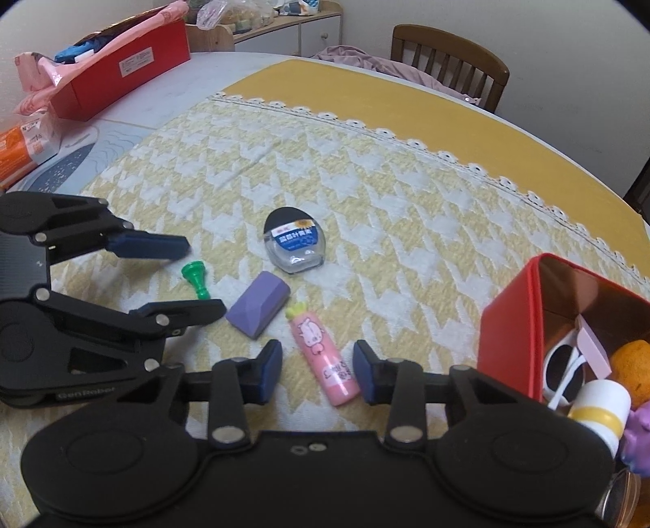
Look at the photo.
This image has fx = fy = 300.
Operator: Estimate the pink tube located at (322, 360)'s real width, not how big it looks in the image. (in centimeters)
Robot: About 1.8 cm across.
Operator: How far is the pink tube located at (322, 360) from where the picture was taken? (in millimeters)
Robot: Around 152 mm.
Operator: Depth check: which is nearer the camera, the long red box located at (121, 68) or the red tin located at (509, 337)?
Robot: The red tin is nearer the lens.
